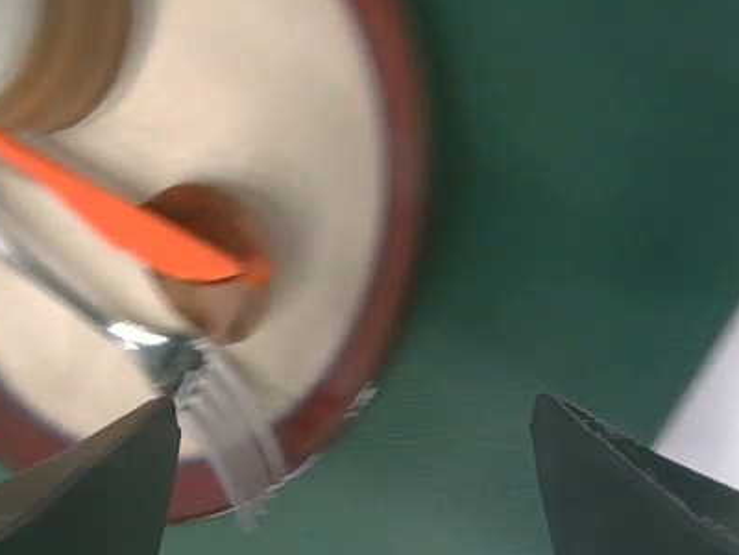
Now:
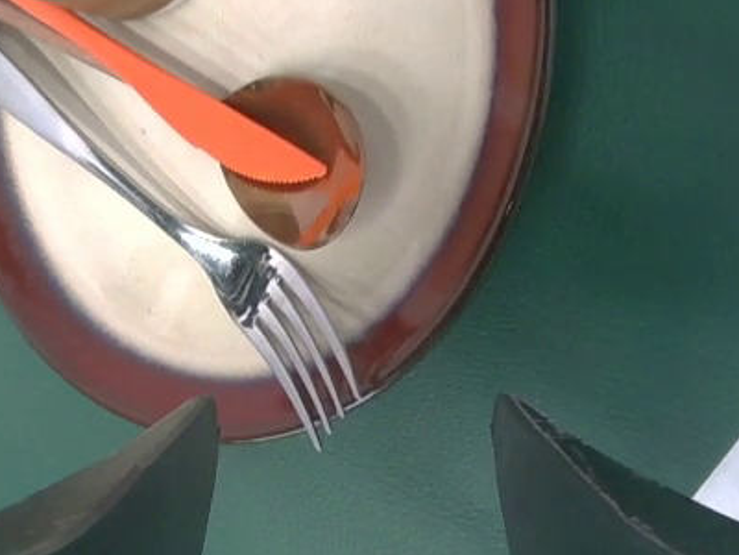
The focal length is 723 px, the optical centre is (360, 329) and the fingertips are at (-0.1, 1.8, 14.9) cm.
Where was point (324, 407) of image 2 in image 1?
[253, 488]
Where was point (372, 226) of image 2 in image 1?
[289, 313]
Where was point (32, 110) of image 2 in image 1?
out of view
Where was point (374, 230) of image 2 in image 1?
[291, 316]
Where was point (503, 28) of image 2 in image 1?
[392, 129]
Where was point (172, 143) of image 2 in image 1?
[96, 246]
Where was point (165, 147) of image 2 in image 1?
[90, 249]
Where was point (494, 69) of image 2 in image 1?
[388, 162]
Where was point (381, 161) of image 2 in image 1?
[292, 253]
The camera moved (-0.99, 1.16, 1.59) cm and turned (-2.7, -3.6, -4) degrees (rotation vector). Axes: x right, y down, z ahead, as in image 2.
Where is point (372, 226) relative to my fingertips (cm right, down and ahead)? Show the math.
Match in image 1: (289, 313)
Lens distortion: small
With the camera's turn undone = (289, 313) rotated by (2.7, 3.6, 4) degrees = (337, 276)
Disparity in y = 276 − 226 = 50 px
Pixels from centre = 276 − 329 = -53 px
Depth = (focal length × move down − pixels from centre × move ahead) / disparity = (723 × 1.16 − (-53) × 1.59) / 50 = (838.68 − (-84.27)) / 50 = 922.95 / 50 = 18.5 cm
Right of the camera = (x − centre x) × depth / focal length = (372 − 360) × 18.5 / 723 = 0.3 cm
Down from the camera = (y − centre y) × depth / focal length = (226 − 329) × 18.5 / 723 = -2.6 cm
From the fingertips = (right, down, depth) − fingertips = (0.3, -2.6, 18.5) − (-0.1, 1.8, 14.9) = (0.4, -4.4, 3.6) cm
Is that point where the fingertips would close? no
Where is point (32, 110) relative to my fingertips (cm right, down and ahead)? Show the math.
Match in image 1: out of view, so can't triangulate
Depth ≈ 21.3 cm
Right of the camera = (x − centre x) × depth / focal length = (32 − 360) × 21.3 / 723 = -9.7 cm
Down from the camera = (y − centre y) × depth / focal length = (110 − 329) × 21.3 / 723 = -6.5 cm
From the fingertips = (right, down, depth) − fingertips = (-9.7, -6.5, 21.3) − (-0.1, 1.8, 14.9) = (-9.6, -8.3, 6.4) cm
Is that point where the fingertips would close? no
